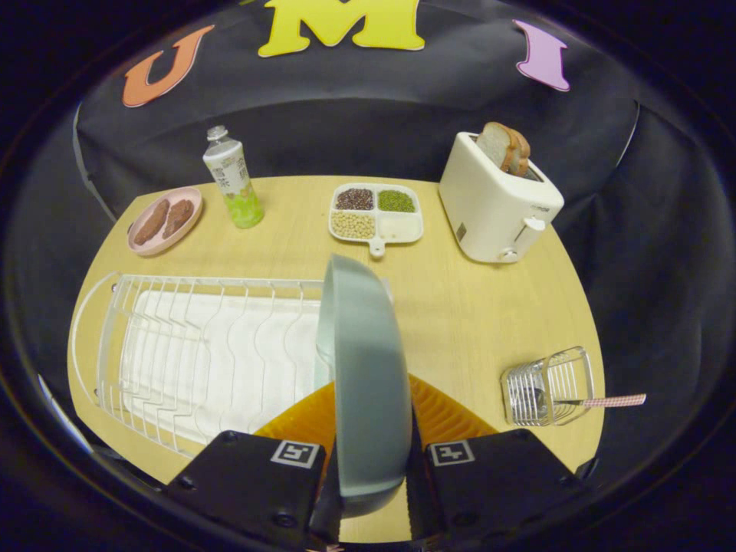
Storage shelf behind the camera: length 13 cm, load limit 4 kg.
how far between pixel (360, 230) and the wooden table @ (478, 323)
Give it in cm.
24.9

Is the wooden table @ (478, 323) in excess of 20 cm from the lens?
yes

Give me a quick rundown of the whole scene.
A gripper is holding a pale blue-green bowl or dish over a light wood table with a white dish rack on it. Around the table are a plate of brown food, a drink bottle, a divided tray of beans or grains, a white toaster with bread and a small wire basket with a utensil. Behind it is a black backdrop with big colored letters.

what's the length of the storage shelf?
13 cm

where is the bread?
The bread is in the slots of the white toaster.

Pixel (234, 205) and the bottle @ (233, 179): which one is nearer to the camera?
bottle @ (233, 179)

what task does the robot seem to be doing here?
Moving a dish to or from the dish rack

